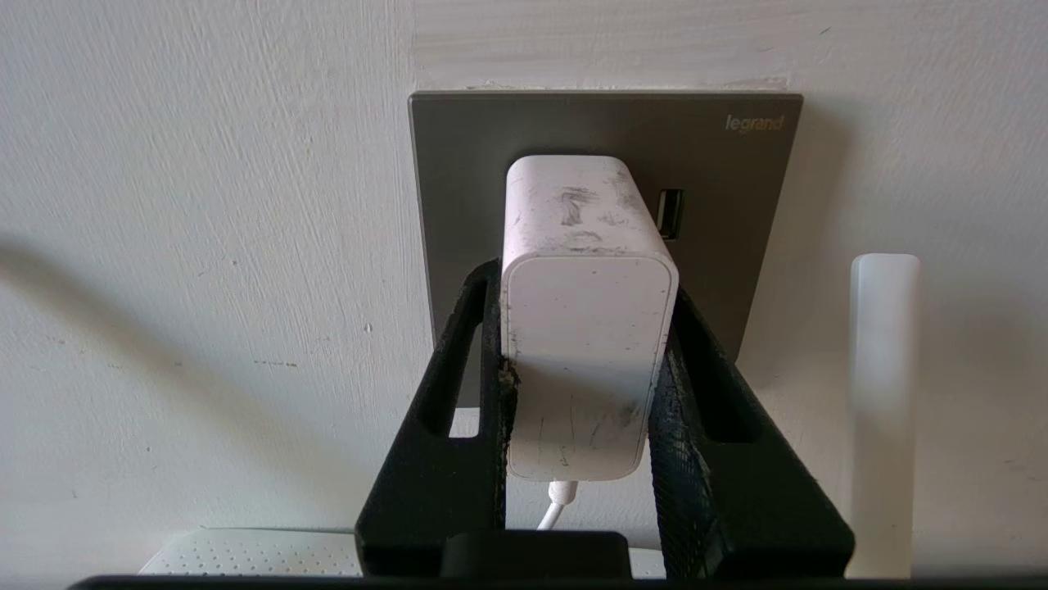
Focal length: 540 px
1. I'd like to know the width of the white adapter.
Approx. 3.0 centimeters.
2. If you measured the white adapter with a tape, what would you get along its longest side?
Approx. 7.1 centimeters.
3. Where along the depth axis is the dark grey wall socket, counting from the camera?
Approx. 11.8 centimeters.
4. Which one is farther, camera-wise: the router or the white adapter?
The router.
